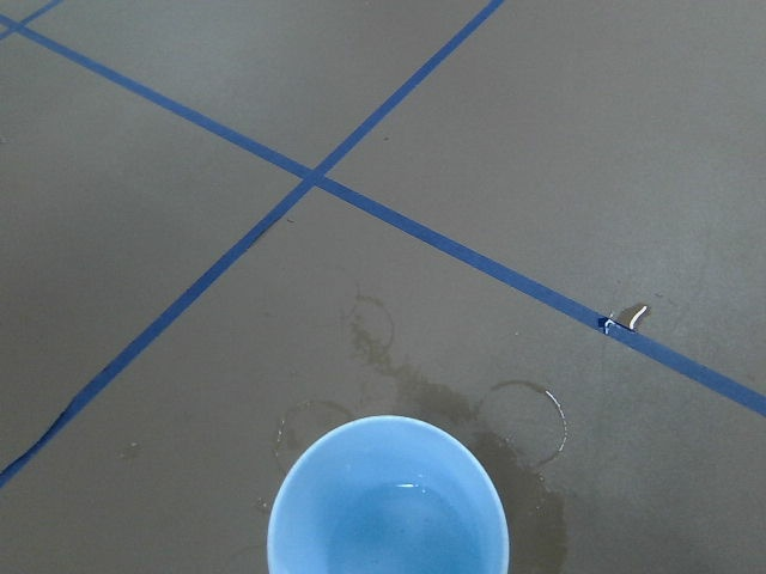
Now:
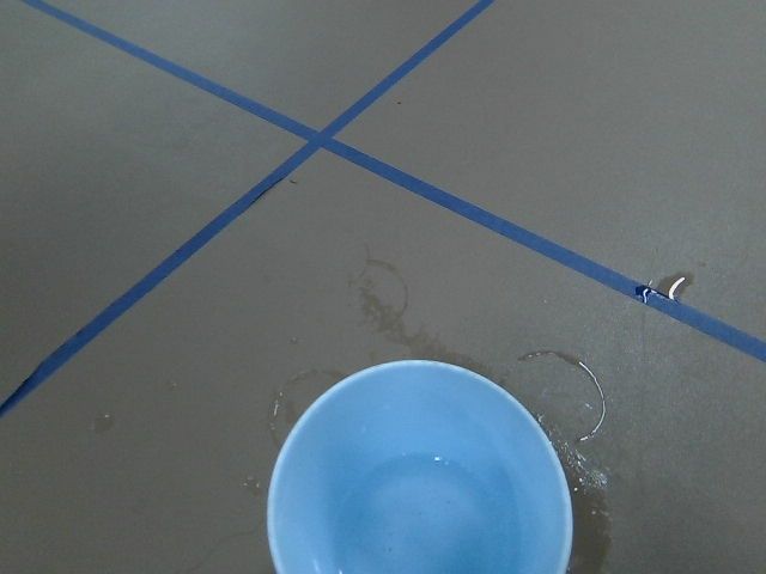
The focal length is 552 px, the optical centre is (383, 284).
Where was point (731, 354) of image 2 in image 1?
[681, 381]
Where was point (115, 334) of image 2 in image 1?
[136, 370]
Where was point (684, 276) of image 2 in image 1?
[645, 307]
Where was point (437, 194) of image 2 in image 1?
[421, 230]
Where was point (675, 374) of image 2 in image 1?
[630, 401]
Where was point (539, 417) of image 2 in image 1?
[508, 443]
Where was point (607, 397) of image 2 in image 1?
[569, 423]
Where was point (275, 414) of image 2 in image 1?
[279, 441]
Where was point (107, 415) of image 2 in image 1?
[132, 445]
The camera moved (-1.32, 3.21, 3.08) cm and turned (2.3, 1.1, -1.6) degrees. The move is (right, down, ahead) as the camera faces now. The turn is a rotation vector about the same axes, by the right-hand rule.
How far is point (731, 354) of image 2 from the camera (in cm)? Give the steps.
Same point in image 1: (681, 381)
Lens distortion: small
Corrected for the turn = (681, 381) rotated by (-2.3, -1.1, 1.6) degrees = (667, 411)
Parallax in x = 667 - 731 = -64 px
Pixels from centre = 667 - 383 = 284 px
Depth = (focal length * move right - pixels from centre * move ahead) / parallax = (552 * (-1.32) - 284 * 3.08) / (-64) = (-728.64 - 874.72) / (-64) = -1603.36 / (-64) = 25.1 cm
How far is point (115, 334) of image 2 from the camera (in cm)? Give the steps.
Same point in image 1: (136, 370)
Lens distortion: small
Corrected for the turn = (136, 370) rotated by (-2.3, -1.1, 1.6) degrees = (119, 387)
Parallax in y = 387 - 334 = 53 px
Pixels from centre = 387 - 284 = 103 px
Depth = (focal length * move down - pixels from centre * move ahead) / parallax = (552 * 3.21 - 103 * 3.08) / 53 = (1771.92 - 317.24) / 53 = 1454.68 / 53 = 27.4 cm
